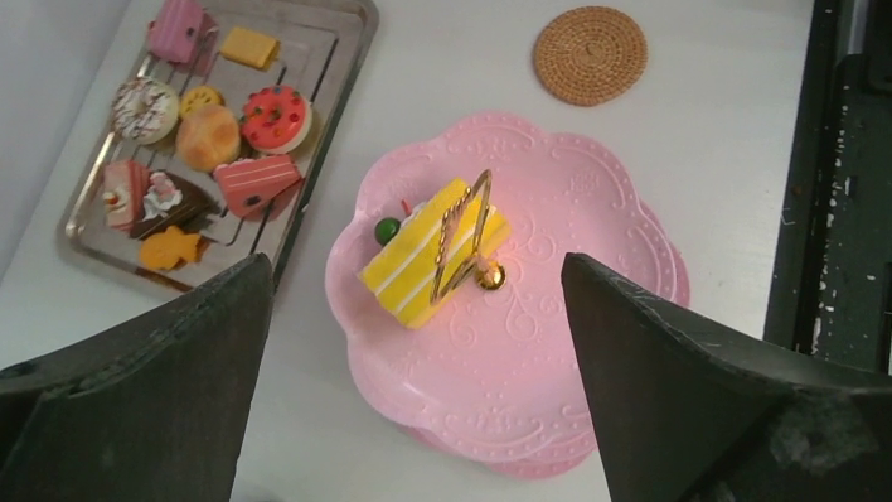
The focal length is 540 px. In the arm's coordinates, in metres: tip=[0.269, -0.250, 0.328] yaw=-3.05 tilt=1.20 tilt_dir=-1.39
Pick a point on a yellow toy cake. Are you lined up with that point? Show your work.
Yellow toy cake: pixel (400, 271)
Where the gripper would land, going straight down: (473, 310)
Offset right in the picture ≈ -0.029 m
Offset up in the picture ≈ 0.015 m
Picture right, in the arm's axes = (cos(yaw), sin(yaw)) = (cos(-3.05), sin(-3.05)) = (-0.996, -0.091)
Picture up, in the arm's axes = (-sin(yaw), cos(yaw)) = (0.091, -0.996)
Move = offset right * picture right + offset up * picture up = -0.029 * (-0.996, -0.091) + 0.015 * (0.091, -0.996) = (0.030, -0.012) m
Target = tip + move = (0.269, -0.250) + (0.030, -0.012) = (0.299, -0.262) m
Distance to move = sqrt(0.030^2 + (-0.012)^2) = 0.032 m
Lined up (within 0.02 m)? 0.032 >= 0.02, so no
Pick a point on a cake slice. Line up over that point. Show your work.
Cake slice: pixel (252, 179)
Where the gripper would land, going straight down: (473, 310)
Offset right in the picture ≈ -0.224 m
Offset up in the picture ≈ 0.143 m
Picture right, in the arm's axes = (cos(yaw), sin(yaw)) = (cos(-3.05), sin(-3.05)) = (-0.996, -0.091)
Picture up, in the arm's axes = (-sin(yaw), cos(yaw)) = (0.091, -0.996)
Move = offset right * picture right + offset up * picture up = -0.224 * (-0.996, -0.091) + 0.143 * (0.091, -0.996) = (0.236, -0.122) m
Target = tip + move = (0.269, -0.250) + (0.236, -0.122) = (0.505, -0.372) m
Distance to move = sqrt(0.236^2 + (-0.122)^2) = 0.266 m
Lined up before the move (within 0.02 m)? 0.266 >= 0.02, so no
